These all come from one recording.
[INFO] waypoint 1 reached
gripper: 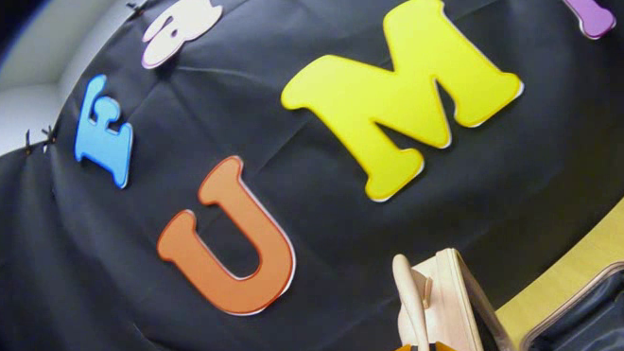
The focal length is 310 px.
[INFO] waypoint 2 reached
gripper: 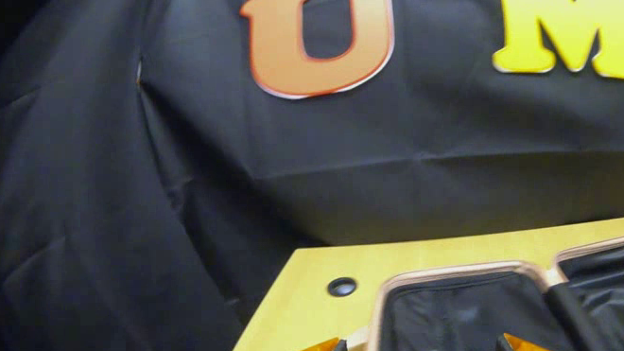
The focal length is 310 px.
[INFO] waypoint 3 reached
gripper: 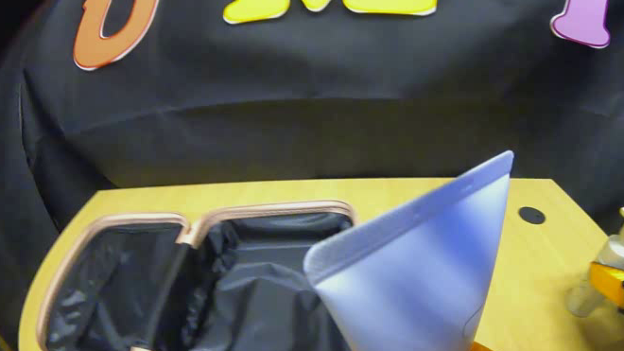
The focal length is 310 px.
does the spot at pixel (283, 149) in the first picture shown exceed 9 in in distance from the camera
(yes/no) Yes
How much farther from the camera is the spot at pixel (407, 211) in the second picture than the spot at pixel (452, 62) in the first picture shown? 3.1 in
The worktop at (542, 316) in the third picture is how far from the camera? Approximately 9.4 in
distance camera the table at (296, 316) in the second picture Approximately 15.2 in
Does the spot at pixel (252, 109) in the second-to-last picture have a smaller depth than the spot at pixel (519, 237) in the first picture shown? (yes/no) No
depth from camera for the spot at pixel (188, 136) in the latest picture Approximately 21.5 in
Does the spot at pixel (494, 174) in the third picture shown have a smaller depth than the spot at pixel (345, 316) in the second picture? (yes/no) Yes
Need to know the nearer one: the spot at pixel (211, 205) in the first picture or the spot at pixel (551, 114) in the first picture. The spot at pixel (551, 114) in the first picture
